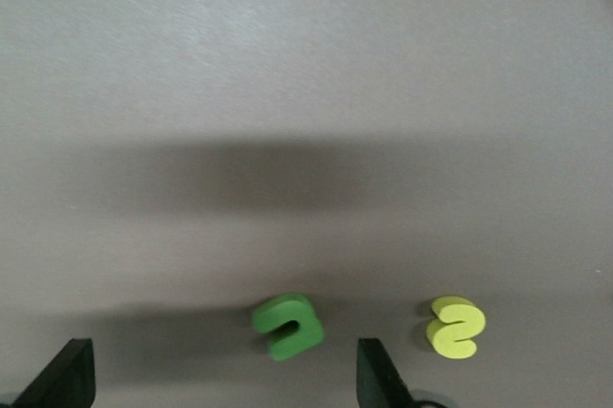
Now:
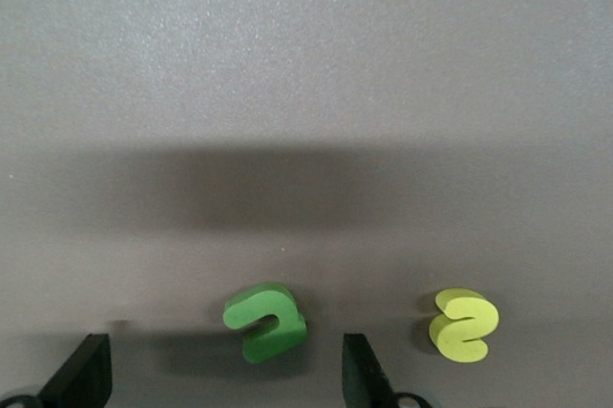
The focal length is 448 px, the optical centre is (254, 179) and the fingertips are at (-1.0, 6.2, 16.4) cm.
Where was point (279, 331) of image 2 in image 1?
[300, 334]
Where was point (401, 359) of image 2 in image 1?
[403, 356]
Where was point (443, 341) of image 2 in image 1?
[438, 341]
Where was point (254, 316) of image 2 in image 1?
[279, 322]
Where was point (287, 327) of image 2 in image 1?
[306, 331]
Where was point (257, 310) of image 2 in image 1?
[281, 317]
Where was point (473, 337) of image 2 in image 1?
[463, 337]
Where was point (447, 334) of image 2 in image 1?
[442, 335]
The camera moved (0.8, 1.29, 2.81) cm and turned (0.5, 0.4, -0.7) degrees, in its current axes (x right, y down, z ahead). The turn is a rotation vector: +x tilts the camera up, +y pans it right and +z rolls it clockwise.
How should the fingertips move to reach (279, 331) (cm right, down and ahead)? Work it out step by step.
Same point in image 1: (300, 334)
Lens distortion: small
With the camera's turn undone = (300, 334) rotated by (-0.5, -0.4, 0.7) degrees = (295, 339)
Parallax in x = 295 - 279 = 16 px
Pixels from centre = 295 - 254 = 41 px
Depth = (focal length * move right - pixels from centre * move ahead) / parallax = (448 * 0.8 - 41 * 2.81) / 16 = (358.4 - 115.21) / 16 = 243.19 / 16 = 15.2 cm
Right of the camera = (x - centre x) * depth / focal length = (279 - 254) * 15.2 / 448 = 0.8 cm
Down from the camera = (y - centre y) * depth / focal length = (331 - 179) * 15.2 / 448 = 5.2 cm
From the fingertips = (right, down, depth) - fingertips = (0.8, 5.2, 15.2) - (-1.0, 6.2, 16.4) = (1.8, -1.0, -1.2) cm
Between the fingers? maybe
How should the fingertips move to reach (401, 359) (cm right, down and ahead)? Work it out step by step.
Same point in image 1: (403, 356)
Lens distortion: small
With the camera's turn undone = (403, 356) rotated by (-0.5, -0.4, 0.7) degrees = (398, 362)
Parallax in x = 398 - 401 = -3 px, too small to triangulate
Estimated depth ~ 16.4 cm
Right of the camera = (x - centre x) * depth / focal length = (401 - 254) * 16.4 / 448 = 5.4 cm
Down from the camera = (y - centre y) * depth / focal length = (359 - 179) * 16.4 / 448 = 6.6 cm
From the fingertips = (right, down, depth) - fingertips = (5.4, 6.6, 16.4) - (-1.0, 6.2, 16.4) = (6.4, 0.4, 0.0) cm
Between the fingers? no
